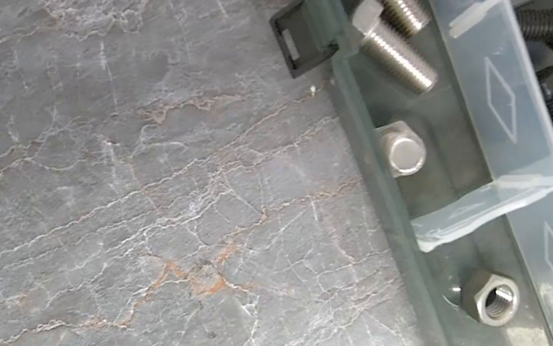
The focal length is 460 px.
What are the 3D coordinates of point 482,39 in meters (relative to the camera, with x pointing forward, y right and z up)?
(0.192, 0.084, 0.050)

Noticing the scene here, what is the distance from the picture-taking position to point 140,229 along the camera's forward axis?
0.22 m

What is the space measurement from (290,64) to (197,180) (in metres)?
0.07

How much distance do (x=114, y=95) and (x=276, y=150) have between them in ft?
0.27

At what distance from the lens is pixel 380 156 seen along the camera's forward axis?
0.18 meters

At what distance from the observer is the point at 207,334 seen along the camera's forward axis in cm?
22.2

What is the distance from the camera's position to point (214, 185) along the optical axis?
0.732 ft

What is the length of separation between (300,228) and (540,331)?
131 millimetres

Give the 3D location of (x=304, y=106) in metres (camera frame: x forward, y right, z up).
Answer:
(0.226, 0.014, 0.029)

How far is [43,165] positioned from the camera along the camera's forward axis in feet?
0.72

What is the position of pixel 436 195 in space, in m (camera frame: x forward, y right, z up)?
(0.227, 0.079, -0.011)

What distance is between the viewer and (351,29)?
18.9 cm

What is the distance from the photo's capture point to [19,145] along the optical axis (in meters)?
0.22

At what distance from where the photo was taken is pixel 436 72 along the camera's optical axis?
0.22 meters

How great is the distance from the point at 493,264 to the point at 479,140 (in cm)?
5.9

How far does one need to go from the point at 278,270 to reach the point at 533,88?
13.0 centimetres

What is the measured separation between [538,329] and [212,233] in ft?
0.56

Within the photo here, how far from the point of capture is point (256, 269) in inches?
8.82
